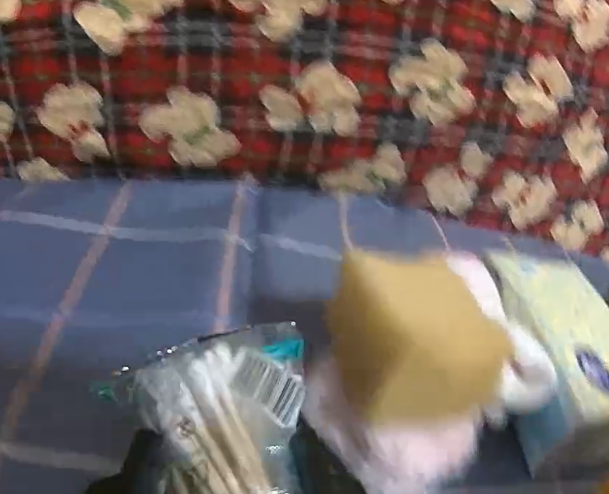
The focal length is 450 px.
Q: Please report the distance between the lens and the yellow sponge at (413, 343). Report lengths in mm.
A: 139
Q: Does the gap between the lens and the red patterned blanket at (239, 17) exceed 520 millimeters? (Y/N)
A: N
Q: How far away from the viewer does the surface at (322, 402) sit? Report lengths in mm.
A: 171
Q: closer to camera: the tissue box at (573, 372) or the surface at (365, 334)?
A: surface at (365, 334)
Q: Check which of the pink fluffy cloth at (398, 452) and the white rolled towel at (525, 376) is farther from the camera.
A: white rolled towel
